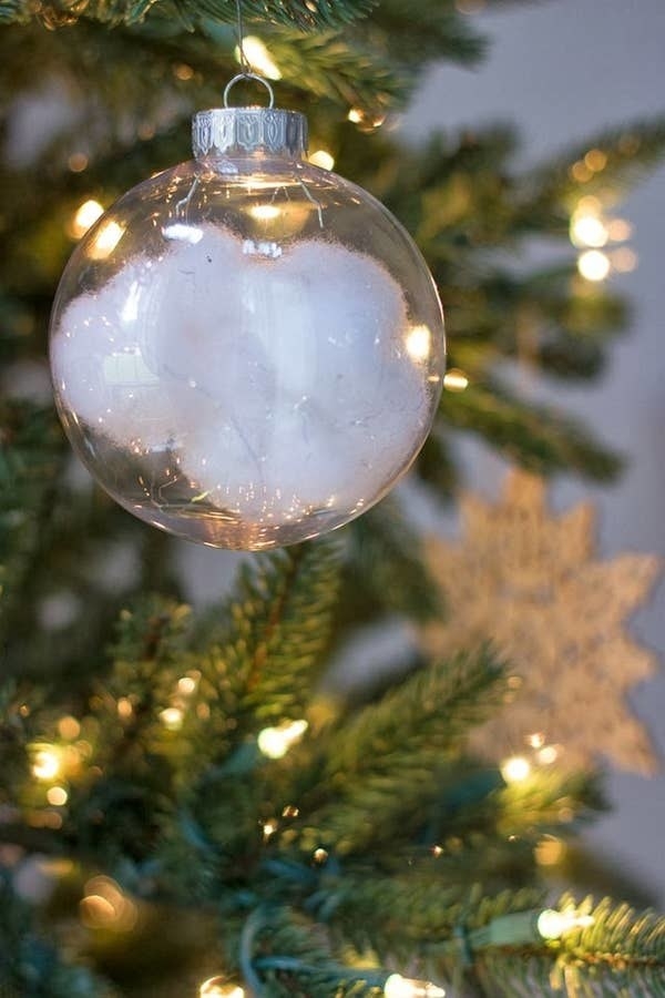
The depth at the glass ball ornament at (246, 340) is 0.35 meters.
The depth at the ornament cap at (248, 132) is 0.37 meters.
The glass ball ornament at (246, 340) measures 0.08 meters across.
